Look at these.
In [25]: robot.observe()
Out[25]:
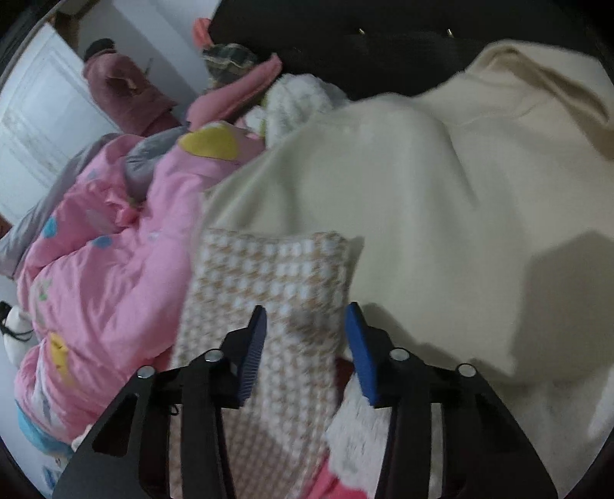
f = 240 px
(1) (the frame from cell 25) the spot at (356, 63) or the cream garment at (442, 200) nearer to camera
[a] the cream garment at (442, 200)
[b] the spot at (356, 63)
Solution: [a] the cream garment at (442, 200)
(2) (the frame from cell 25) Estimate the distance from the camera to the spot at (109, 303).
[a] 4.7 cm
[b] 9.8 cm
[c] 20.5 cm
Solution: [c] 20.5 cm
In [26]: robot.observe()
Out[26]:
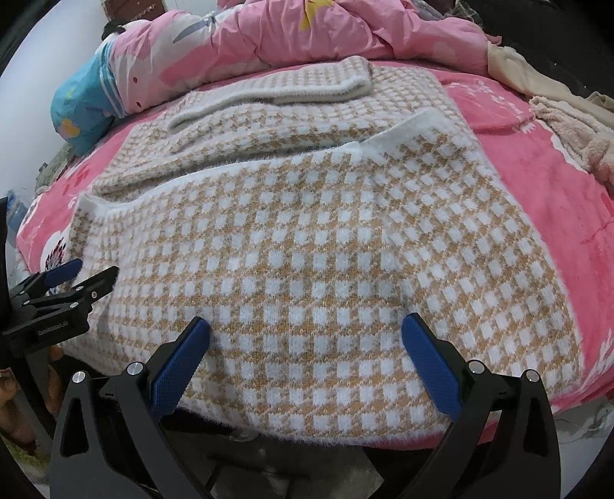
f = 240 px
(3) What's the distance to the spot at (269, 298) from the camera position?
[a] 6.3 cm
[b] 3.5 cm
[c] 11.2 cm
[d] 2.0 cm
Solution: [c] 11.2 cm
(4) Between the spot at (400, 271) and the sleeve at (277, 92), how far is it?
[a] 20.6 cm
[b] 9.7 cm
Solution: [a] 20.6 cm
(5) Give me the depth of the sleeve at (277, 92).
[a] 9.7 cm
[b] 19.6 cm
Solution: [b] 19.6 cm
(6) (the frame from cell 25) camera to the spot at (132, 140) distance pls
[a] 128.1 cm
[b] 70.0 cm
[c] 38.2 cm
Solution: [c] 38.2 cm
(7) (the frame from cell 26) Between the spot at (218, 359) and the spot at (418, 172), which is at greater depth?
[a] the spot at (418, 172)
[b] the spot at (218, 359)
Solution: [a] the spot at (418, 172)
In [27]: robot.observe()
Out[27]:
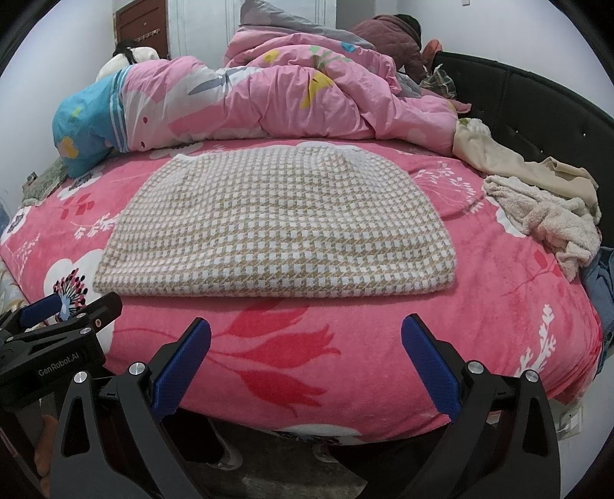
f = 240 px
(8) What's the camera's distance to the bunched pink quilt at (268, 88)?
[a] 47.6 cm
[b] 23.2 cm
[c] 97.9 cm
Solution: [a] 47.6 cm
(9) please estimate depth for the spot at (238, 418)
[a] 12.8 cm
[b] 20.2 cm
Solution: [b] 20.2 cm
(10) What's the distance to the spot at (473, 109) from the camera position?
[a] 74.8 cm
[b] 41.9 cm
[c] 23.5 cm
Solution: [a] 74.8 cm
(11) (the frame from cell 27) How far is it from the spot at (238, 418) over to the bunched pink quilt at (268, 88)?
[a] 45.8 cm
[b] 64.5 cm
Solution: [b] 64.5 cm
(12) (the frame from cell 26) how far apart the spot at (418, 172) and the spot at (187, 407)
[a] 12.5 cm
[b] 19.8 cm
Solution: [b] 19.8 cm
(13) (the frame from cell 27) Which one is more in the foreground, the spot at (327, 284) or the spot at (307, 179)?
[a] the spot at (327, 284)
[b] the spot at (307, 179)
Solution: [a] the spot at (327, 284)
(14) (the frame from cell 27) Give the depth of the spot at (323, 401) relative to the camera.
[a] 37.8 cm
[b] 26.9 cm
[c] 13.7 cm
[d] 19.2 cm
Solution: [d] 19.2 cm
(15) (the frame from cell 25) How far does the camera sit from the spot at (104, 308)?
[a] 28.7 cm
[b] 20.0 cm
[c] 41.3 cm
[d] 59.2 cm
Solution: [b] 20.0 cm
